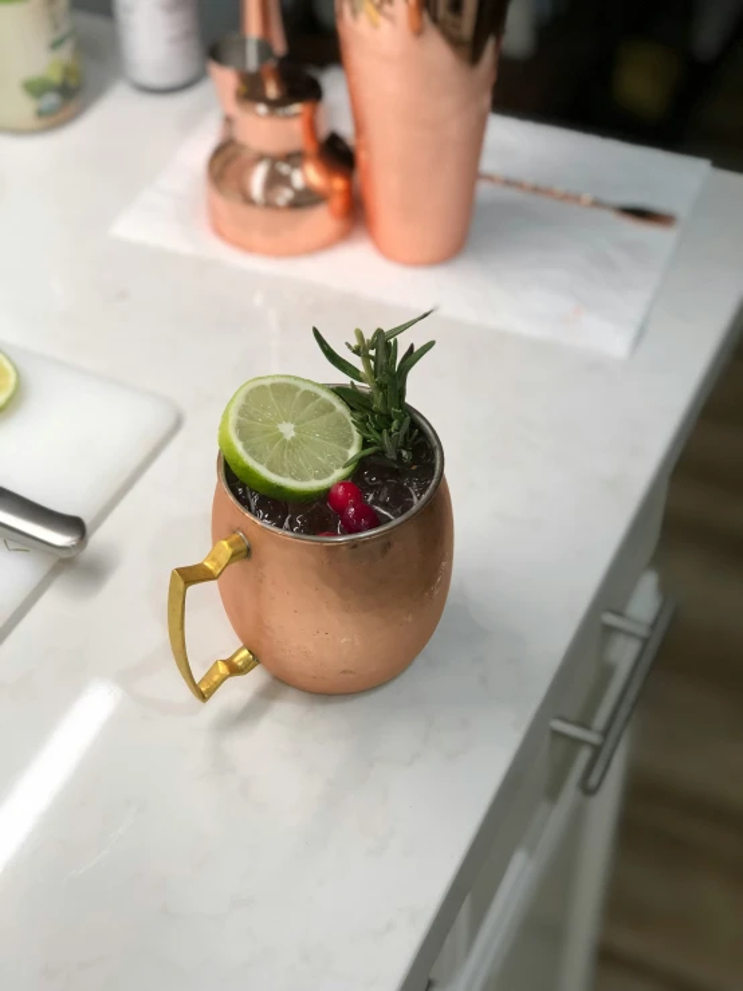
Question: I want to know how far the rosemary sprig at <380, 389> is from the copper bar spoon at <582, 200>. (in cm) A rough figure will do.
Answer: ~40 cm

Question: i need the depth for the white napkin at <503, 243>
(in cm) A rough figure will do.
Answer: ~106 cm

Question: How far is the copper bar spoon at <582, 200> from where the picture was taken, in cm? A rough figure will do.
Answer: ~109 cm

